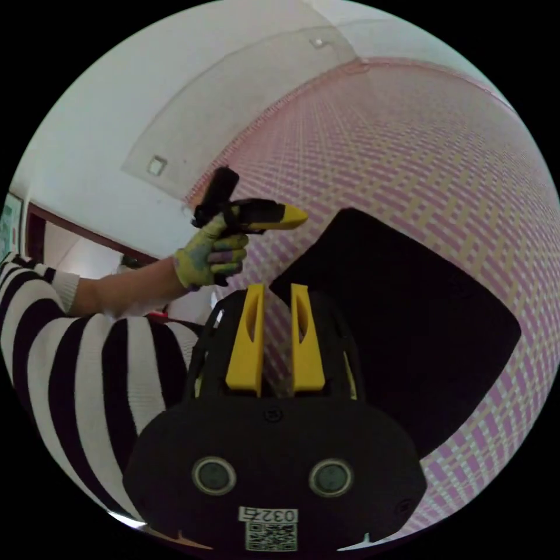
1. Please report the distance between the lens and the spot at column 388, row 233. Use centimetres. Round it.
17
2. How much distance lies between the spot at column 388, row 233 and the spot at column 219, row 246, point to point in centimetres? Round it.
22
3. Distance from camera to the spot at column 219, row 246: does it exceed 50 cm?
no
